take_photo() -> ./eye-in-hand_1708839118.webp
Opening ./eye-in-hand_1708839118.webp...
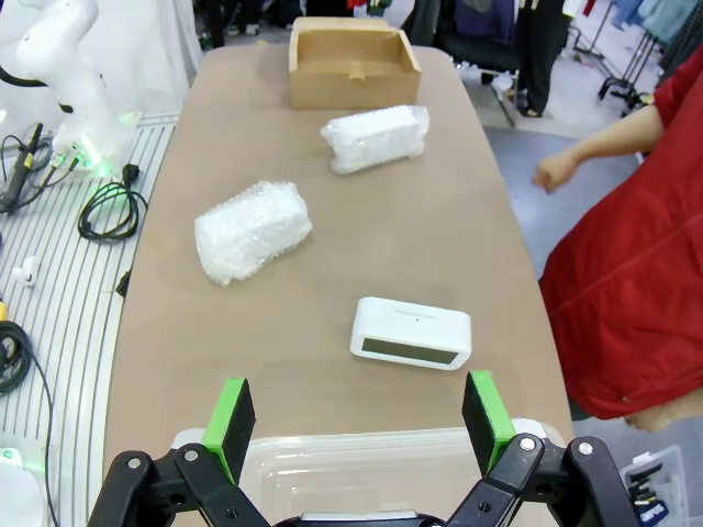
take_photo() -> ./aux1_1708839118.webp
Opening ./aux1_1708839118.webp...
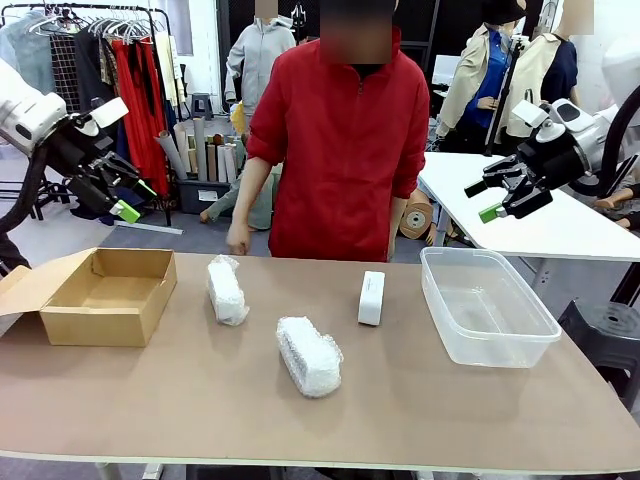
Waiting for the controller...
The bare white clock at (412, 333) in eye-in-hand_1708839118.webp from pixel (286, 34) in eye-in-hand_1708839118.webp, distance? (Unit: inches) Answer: 111.3 in
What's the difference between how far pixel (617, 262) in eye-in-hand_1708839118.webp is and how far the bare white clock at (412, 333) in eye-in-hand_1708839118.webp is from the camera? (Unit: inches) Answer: 3.1 in
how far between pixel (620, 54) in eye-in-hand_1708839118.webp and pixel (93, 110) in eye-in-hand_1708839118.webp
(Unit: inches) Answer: 186.8 in
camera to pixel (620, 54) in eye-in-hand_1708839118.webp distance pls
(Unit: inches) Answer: 125.1 in
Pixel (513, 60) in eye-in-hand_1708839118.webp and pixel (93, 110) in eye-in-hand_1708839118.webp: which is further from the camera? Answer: pixel (513, 60) in eye-in-hand_1708839118.webp
